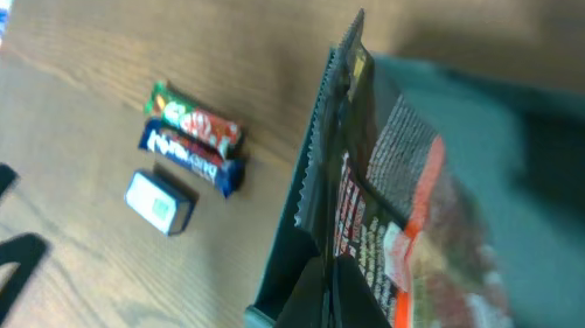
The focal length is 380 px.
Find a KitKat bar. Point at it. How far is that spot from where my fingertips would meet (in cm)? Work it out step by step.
Where the fingertips would meet: at (325, 285), depth ≈ 9.5 cm
KitKat bar: at (169, 106), depth ≈ 38.8 cm
Ahead = object depth - fingertip depth = 38.8 - 9.5 = 29.3 cm
Right of the fingertips ≈ -16.0 cm
Down from the fingertips ≈ -7.6 cm
Total distance = √(ahead² + right² + down²) = √(29.3² + (-16.0)² + (-7.6)²) = 34.2 cm
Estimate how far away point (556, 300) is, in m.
0.232
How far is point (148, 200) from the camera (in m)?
0.388
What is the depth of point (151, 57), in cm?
44.0
